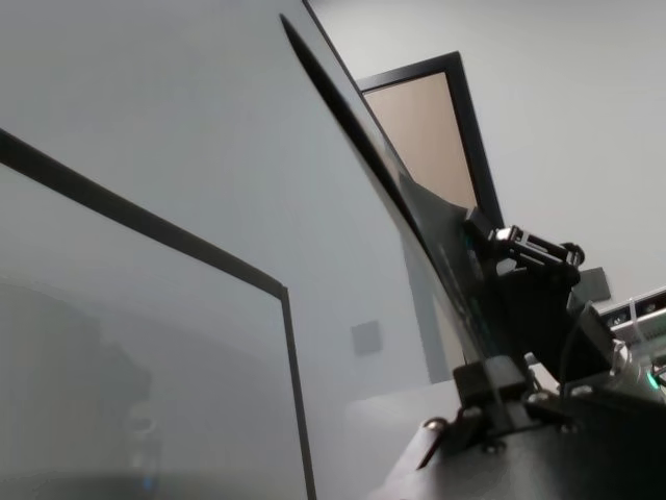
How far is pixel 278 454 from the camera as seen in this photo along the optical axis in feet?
1.40

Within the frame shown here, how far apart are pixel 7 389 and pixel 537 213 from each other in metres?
1.55

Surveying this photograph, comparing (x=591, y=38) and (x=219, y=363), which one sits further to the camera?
(x=591, y=38)

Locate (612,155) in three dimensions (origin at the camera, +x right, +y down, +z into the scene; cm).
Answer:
(69.7, -27.3, 161.9)

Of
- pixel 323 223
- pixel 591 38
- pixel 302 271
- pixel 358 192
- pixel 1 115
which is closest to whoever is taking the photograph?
pixel 1 115

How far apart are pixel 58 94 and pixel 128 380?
0.459 ft

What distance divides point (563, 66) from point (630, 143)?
0.28m

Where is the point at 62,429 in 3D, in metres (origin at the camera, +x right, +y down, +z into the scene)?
(-0.111, 0.067, 0.252)

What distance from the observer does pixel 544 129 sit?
1680 mm

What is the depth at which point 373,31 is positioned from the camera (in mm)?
1883

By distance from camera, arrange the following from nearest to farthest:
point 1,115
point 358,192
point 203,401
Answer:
point 1,115, point 203,401, point 358,192

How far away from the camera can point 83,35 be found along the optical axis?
1.080 feet

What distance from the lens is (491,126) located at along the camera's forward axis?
1.72m

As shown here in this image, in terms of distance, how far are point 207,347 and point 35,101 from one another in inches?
6.35

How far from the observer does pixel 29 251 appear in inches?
10.17

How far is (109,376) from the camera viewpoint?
286 mm

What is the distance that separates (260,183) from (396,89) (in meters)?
1.37

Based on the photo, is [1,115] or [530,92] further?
[530,92]

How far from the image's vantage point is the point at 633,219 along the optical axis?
1574 mm

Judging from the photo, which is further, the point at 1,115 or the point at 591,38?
the point at 591,38

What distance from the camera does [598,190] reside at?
1.61 m

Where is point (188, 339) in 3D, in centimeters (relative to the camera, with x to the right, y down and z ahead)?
(-8.6, 4.3, 35.5)

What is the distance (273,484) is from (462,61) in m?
1.59
